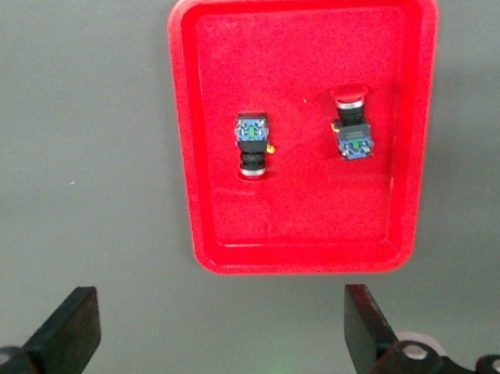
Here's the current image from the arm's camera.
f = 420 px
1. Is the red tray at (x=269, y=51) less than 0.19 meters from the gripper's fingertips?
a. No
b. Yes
a. No
